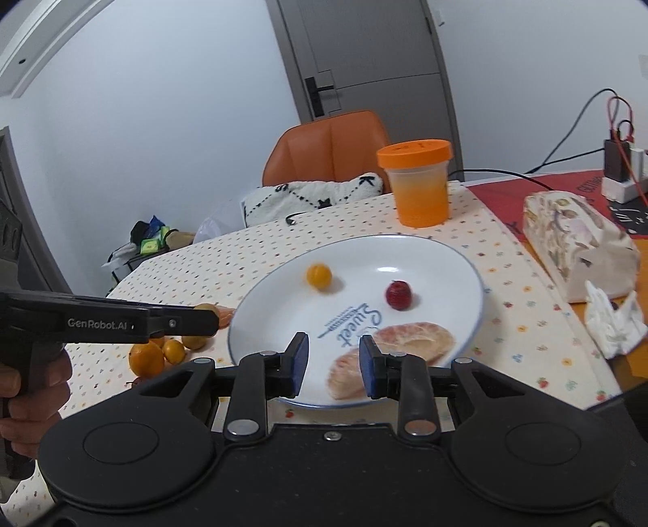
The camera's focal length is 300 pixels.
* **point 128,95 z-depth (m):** 1.41
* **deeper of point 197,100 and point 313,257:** point 197,100
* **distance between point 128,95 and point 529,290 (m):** 2.25
